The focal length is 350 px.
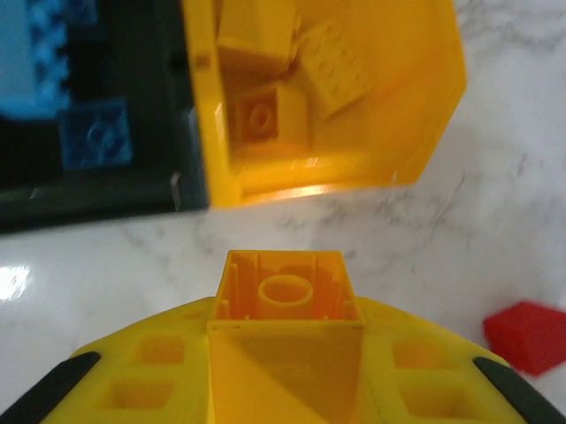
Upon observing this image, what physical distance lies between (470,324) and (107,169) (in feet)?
0.83

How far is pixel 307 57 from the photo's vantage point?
0.654 feet

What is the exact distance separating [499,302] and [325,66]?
0.673 ft

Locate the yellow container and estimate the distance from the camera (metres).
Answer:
(424,133), 0.177 metres

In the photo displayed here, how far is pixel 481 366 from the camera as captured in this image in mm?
59

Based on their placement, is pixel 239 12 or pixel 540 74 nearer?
pixel 239 12

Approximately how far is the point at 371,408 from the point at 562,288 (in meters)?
0.29

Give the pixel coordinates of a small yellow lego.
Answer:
[285,305]

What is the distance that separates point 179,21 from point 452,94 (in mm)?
125

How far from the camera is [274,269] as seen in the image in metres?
0.09

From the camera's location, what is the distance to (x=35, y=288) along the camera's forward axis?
191 mm

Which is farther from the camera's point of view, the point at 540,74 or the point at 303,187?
the point at 540,74

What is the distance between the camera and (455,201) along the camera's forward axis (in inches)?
9.55

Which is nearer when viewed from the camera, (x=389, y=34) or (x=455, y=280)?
(x=389, y=34)

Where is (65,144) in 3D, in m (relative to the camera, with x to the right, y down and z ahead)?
(-0.109, -0.033, 0.173)

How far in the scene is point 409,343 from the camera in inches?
2.64

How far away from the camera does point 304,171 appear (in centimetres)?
18.0

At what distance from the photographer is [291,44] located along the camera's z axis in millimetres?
189

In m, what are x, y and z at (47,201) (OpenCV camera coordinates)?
(-0.107, -0.004, 0.156)
